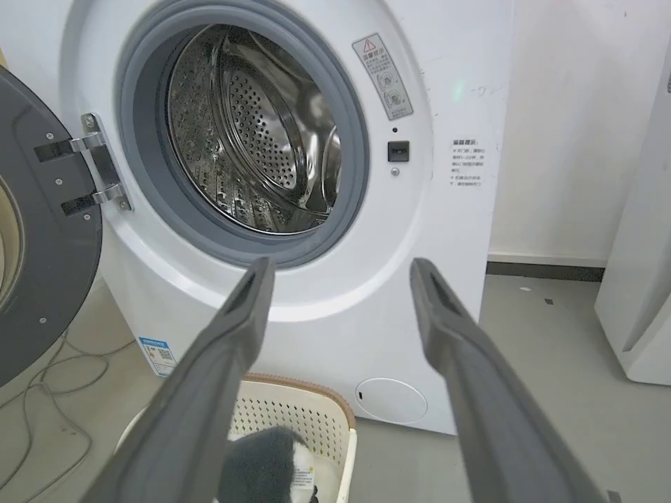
- Which sits in front relative to the camera, the point at [460, 85] or the point at [657, 59]?
- The point at [460, 85] is in front.
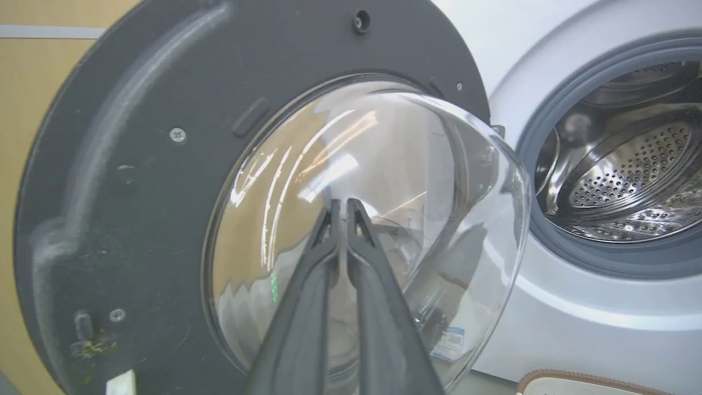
- Which sits in front relative to the camera, the point at [532, 378] or the point at [445, 25]?
- The point at [445, 25] is in front.
